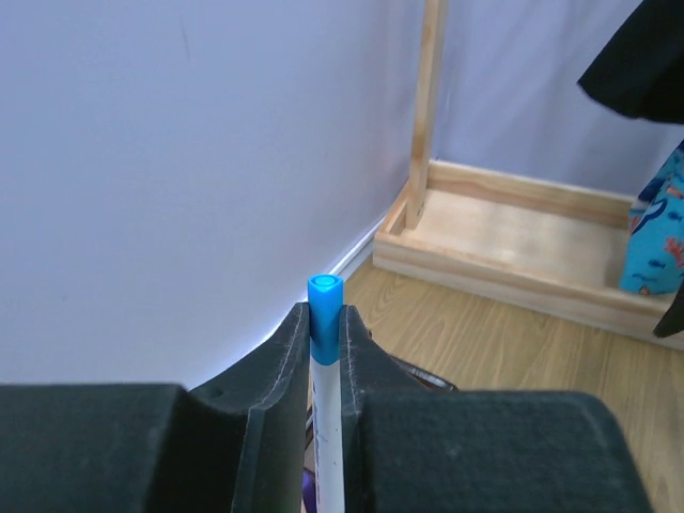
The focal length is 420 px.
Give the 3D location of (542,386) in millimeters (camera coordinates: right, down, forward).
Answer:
(212, 134, 446)

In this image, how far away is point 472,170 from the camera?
684 millimetres

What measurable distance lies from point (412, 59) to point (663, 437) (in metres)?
0.535

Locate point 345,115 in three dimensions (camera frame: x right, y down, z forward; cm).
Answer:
(0.1, -17.2, 49.4)

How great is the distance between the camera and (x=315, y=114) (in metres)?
0.445

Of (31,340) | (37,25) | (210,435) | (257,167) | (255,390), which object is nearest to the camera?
(210,435)

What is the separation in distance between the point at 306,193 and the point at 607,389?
0.392m

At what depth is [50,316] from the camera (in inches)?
10.85

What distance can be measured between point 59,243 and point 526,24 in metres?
0.706

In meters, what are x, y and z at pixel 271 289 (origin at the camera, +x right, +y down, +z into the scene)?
(-0.085, 0.032, 0.490)

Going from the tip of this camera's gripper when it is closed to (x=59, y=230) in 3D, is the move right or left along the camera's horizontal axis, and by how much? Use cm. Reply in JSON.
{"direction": "left", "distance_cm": 17.3}

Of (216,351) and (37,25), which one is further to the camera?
(216,351)

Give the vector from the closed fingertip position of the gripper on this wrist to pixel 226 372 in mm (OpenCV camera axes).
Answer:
(-19, 5, -61)

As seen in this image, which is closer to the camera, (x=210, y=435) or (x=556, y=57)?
(x=210, y=435)

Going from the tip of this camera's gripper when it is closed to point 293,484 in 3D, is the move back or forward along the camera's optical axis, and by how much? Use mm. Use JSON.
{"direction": "back", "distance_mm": 56}

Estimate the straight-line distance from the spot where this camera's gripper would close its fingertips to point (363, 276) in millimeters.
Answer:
428

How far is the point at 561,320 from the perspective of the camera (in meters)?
0.513

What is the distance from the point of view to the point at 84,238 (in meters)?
0.277

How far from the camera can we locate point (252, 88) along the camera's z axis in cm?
35.6

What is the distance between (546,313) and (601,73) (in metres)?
0.275

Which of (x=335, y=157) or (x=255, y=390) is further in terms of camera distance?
(x=335, y=157)

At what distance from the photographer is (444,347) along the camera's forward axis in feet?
1.591

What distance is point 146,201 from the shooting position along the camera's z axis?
0.308 m

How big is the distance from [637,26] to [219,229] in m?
0.426

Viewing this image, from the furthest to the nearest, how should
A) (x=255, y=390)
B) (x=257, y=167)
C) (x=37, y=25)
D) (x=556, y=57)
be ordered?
(x=556, y=57) → (x=257, y=167) → (x=37, y=25) → (x=255, y=390)

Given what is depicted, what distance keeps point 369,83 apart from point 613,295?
0.379 metres

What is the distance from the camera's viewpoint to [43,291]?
26.5cm
